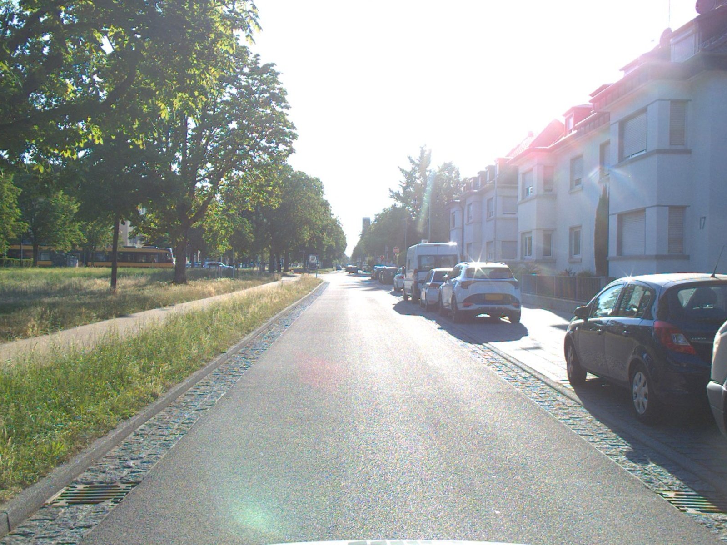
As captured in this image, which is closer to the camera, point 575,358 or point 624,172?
point 575,358

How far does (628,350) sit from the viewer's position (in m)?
8.09

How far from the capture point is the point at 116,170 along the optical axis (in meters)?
23.1

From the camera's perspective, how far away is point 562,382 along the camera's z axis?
1022cm

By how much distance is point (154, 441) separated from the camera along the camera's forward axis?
21.5ft

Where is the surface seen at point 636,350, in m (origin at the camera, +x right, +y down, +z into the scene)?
(2.92, 0.80, 7.83)

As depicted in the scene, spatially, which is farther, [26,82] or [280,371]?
[26,82]

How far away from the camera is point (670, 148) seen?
73.1 feet

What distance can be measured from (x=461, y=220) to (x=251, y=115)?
37597mm

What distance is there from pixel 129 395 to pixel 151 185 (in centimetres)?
1797

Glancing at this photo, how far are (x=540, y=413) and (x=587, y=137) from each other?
26026 millimetres

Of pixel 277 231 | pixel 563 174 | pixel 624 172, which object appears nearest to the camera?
pixel 624 172

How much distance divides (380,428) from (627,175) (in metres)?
20.2

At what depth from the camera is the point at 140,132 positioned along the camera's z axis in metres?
14.4

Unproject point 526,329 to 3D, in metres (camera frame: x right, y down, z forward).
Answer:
(3.98, 1.34, 17.94)

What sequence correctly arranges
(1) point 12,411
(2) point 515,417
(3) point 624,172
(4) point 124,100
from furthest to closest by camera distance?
(3) point 624,172 → (4) point 124,100 → (2) point 515,417 → (1) point 12,411

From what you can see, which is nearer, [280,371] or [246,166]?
[280,371]

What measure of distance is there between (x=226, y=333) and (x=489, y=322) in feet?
29.7

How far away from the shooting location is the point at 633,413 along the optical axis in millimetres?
8100

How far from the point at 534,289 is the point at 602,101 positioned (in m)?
7.60

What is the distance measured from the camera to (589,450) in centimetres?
653

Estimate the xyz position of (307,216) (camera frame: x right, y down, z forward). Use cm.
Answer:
(-567, -541, 7398)

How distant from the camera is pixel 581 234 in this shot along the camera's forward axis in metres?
32.7
